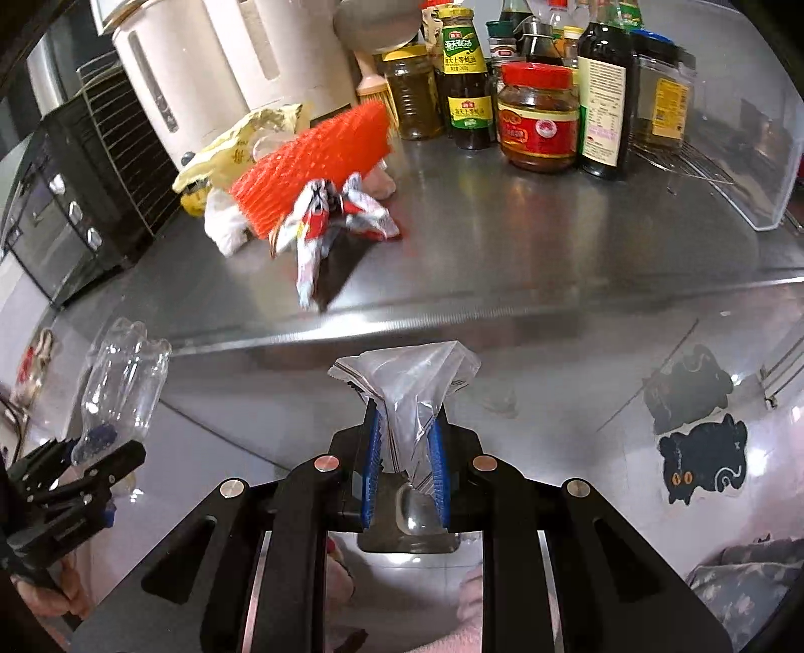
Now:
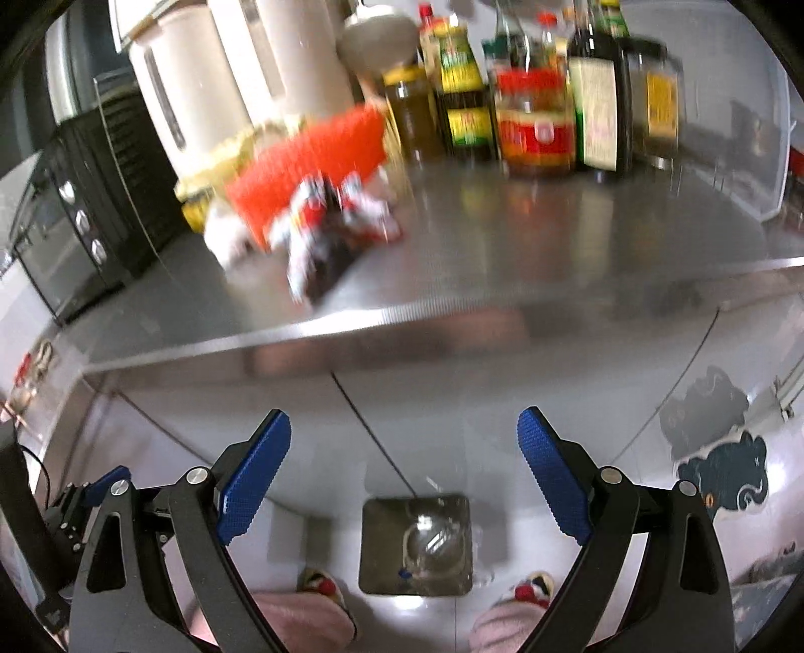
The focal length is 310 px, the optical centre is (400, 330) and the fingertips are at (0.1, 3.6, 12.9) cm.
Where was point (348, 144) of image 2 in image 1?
[350, 145]
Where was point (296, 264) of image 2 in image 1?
[304, 275]
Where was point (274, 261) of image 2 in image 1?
[278, 259]
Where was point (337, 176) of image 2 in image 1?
[339, 178]
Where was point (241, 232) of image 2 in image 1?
[241, 222]
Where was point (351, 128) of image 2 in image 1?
[353, 129]
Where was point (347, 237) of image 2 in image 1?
[348, 233]
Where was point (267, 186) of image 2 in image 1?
[268, 187]
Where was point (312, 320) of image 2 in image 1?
[321, 323]
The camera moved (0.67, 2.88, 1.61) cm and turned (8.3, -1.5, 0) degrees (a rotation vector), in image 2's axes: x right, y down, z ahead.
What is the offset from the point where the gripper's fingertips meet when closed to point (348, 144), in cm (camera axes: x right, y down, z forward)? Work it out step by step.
Same point in image 1: (350, 145)
Lens distortion: noticeable, but triangulation still works here
With the camera's turn undone = (350, 145) rotated by (-8.3, 1.5, 0) degrees = (362, 202)
Disparity in y = 202 − 144 = 58 px
Pixels from centre = 202 − 330 = -128 px
Depth = (focal length × move down − pixels from centre × move ahead) ÷ disparity = (310 × 2.88 − (-128) × 1.61) ÷ 58 = (892.8 − (-206.08)) ÷ 58 = 1098.88 ÷ 58 = 18.9 cm
Right of the camera ≈ -3.7 cm
Down from the camera ≈ -13.2 cm
Offset = (right, down, depth) − fingertips = (-3.7, -13.2, 18.9) − (0.1, 3.6, 12.9) = (-3.8, -16.8, 6.0) cm
Between the fingers? no
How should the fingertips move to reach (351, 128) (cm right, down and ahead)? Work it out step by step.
Same point in image 1: (353, 129)
Lens distortion: noticeable, but triangulation still works here
With the camera's turn undone = (353, 129) rotated by (-8.3, 1.5, 0) degrees = (365, 188)
Disparity in y = 188 − 128 = 60 px
Pixels from centre = 188 − 330 = -142 px
Depth = (focal length × move down − pixels from centre × move ahead) ÷ disparity = (310 × 2.88 − (-142) × 1.61) ÷ 60 = (892.8 − (-228.62)) ÷ 60 = 1121.42 ÷ 60 = 18.7 cm
Right of the camera ≈ -3.6 cm
Down from the camera ≈ -14.6 cm
Offset = (right, down, depth) − fingertips = (-3.6, -14.6, 18.7) − (0.1, 3.6, 12.9) = (-3.7, -18.2, 5.8) cm
Between the fingers? no
